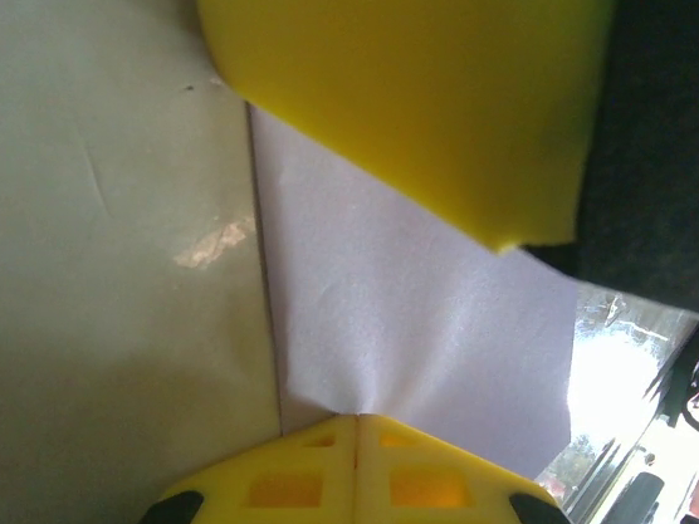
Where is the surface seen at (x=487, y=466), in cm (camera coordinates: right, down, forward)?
(2.0, 3.0, 7.1)

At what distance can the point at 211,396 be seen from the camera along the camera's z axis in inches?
2.68

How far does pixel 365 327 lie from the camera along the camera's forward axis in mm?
85

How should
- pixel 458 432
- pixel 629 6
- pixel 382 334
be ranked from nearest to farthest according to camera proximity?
pixel 629 6, pixel 382 334, pixel 458 432

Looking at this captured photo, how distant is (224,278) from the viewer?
6.3cm

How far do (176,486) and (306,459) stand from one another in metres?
0.02

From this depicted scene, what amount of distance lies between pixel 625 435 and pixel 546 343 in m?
0.18

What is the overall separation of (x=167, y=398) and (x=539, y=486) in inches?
2.00

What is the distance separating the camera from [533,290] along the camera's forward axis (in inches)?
5.07

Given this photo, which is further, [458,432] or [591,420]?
[591,420]

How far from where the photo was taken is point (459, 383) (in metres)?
0.12

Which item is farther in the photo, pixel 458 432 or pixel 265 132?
pixel 458 432

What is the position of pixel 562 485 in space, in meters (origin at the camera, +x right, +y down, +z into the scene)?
(0.093, 0.098, 0.214)

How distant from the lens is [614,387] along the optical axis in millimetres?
221

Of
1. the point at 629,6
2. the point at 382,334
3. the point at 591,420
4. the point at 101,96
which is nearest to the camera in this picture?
the point at 629,6

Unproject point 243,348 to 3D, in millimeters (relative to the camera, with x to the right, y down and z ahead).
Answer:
(-15, 12, 69)

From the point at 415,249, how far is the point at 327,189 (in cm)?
2.5

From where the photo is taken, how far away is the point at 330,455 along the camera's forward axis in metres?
0.07

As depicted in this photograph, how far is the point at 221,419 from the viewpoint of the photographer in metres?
0.07

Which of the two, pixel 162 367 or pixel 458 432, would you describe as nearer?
pixel 162 367

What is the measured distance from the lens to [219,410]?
0.07m

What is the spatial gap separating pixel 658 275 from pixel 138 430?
59 millimetres
